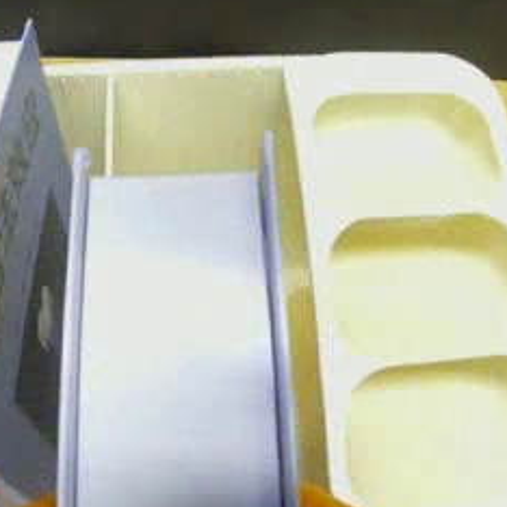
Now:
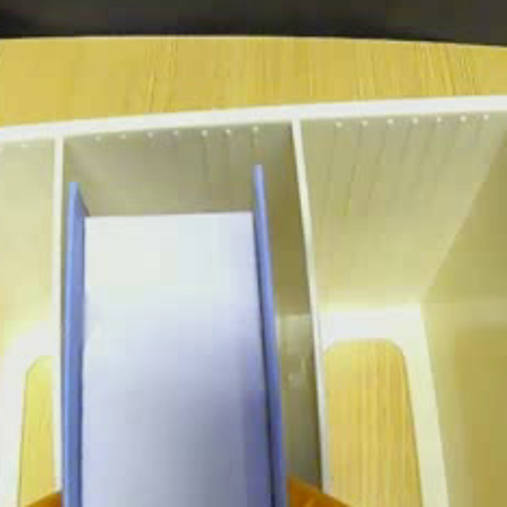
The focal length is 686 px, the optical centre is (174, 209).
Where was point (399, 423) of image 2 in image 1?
hidden
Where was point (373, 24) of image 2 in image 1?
[242, 48]
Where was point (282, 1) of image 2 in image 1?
[163, 26]
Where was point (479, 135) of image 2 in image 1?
[252, 84]
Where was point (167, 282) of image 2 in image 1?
out of view
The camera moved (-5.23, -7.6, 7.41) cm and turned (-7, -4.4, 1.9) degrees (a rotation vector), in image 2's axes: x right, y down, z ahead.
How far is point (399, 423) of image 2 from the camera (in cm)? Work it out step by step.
Same point in image 1: hidden, so can't triangulate
Depth ≈ 33.0 cm
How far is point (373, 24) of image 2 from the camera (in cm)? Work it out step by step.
Same point in image 1: (242, 48)
Lens distortion: too large to triangulate
Depth ≈ 48.4 cm
